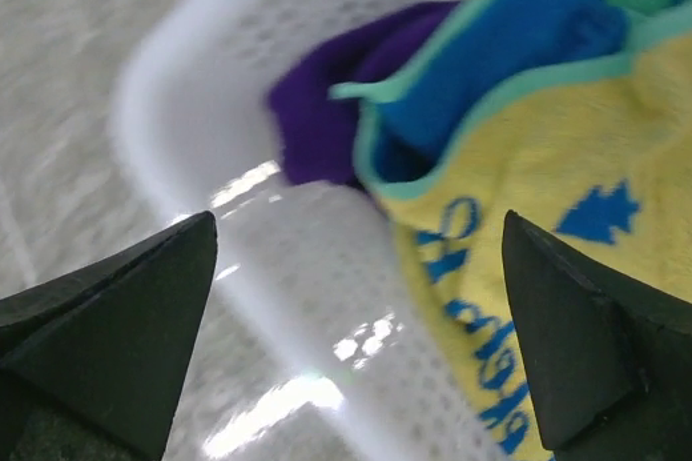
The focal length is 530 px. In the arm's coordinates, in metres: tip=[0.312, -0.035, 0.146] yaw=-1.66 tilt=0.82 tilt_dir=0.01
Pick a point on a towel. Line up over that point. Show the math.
Towel: at (647, 152)
Where the gripper would land: (377, 202)
Offset right in the image ≈ 0.110 m
Offset up in the image ≈ 0.020 m
Image right, in the arm's axes = (cos(yaw), sin(yaw)) = (cos(-1.66), sin(-1.66)) = (-0.089, -0.996)
Image up, in the arm's axes = (-sin(yaw), cos(yaw)) = (0.996, -0.089)
Move = offset right · image right + offset up · image up = 0.110 · (-0.089, -0.996) + 0.020 · (0.996, -0.089) = (0.010, -0.111) m
Goal = tip + move = (0.312, -0.035) + (0.010, -0.111) = (0.322, -0.146) m
Length of the move = √(0.010² + (-0.111)²) = 0.111 m
Lined up already (within 0.02 m)? 0.111 ≥ 0.02, so no
